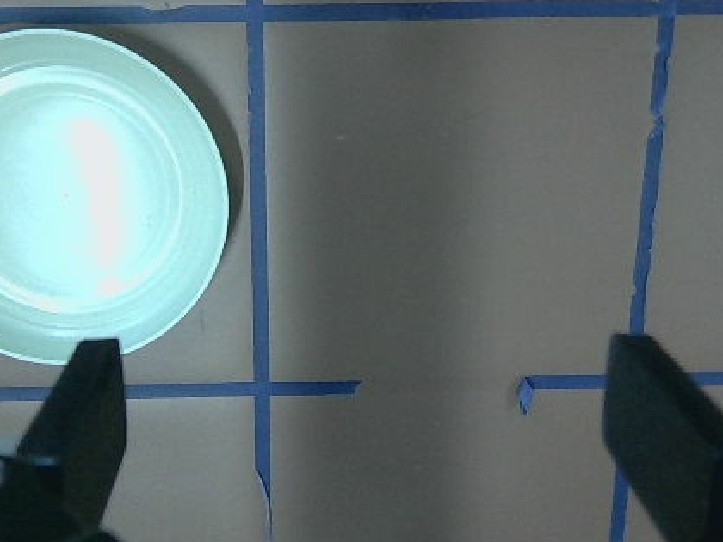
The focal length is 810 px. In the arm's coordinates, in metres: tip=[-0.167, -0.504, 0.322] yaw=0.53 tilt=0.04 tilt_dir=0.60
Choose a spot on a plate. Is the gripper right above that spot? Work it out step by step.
Plate: pixel (55, 200)
Spot straight below the gripper: (315, 117)
Gap right in the image: about -0.155 m
Gap up in the image: about -0.046 m
Image right, in the arm's axes = (cos(yaw), sin(yaw)) = (cos(0.53), sin(0.53)) = (0.863, 0.506)
Image up, in the arm's axes = (-sin(yaw), cos(yaw)) = (-0.506, 0.863)
Move = gap right * image right + gap up * image up = -0.155 * (0.863, 0.506) + (-0.046) * (-0.506, 0.863) = (-0.110, -0.118) m
Target = tip + move = (-0.167, -0.504) + (-0.110, -0.118) = (-0.277, -0.622) m
Distance to move = sqrt((-0.110)^2 + (-0.118)^2) = 0.161 m
Lined up (within 0.02 m)? 0.161 >= 0.02, so no
